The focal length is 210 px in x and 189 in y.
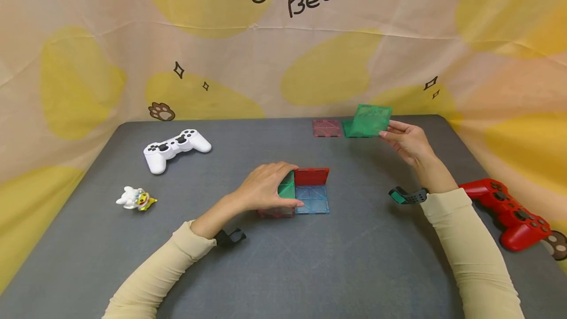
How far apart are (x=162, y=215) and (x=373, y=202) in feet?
1.535

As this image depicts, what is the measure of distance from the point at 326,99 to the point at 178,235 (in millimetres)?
512

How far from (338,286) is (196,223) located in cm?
27.5

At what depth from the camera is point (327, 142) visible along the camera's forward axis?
0.594 metres

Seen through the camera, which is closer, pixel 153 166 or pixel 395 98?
pixel 153 166

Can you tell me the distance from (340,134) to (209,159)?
375mm

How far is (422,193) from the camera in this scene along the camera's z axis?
0.383m

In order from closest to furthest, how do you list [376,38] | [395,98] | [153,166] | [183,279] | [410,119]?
[183,279] < [376,38] < [153,166] < [395,98] < [410,119]

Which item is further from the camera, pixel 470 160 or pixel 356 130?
pixel 470 160

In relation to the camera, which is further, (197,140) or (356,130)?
(197,140)

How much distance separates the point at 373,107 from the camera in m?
0.482

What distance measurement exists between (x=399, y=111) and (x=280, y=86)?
37.6 cm

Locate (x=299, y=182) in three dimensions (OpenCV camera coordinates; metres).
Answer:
(0.031, 0.061, 0.485)

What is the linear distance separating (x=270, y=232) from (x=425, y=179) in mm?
320

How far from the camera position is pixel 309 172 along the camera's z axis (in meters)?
0.446

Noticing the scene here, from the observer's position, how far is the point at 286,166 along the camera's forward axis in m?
0.413

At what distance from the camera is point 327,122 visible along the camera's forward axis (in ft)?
2.105

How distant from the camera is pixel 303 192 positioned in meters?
0.485

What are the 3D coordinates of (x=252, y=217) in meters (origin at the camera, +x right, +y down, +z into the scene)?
(-0.074, 0.139, 0.448)

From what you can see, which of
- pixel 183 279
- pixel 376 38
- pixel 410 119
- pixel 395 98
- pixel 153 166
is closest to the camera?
pixel 183 279

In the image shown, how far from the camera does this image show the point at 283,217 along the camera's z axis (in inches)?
17.64

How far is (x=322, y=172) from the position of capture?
0.450 meters

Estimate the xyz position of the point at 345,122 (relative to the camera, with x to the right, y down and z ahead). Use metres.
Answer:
(0.182, -0.125, 0.644)
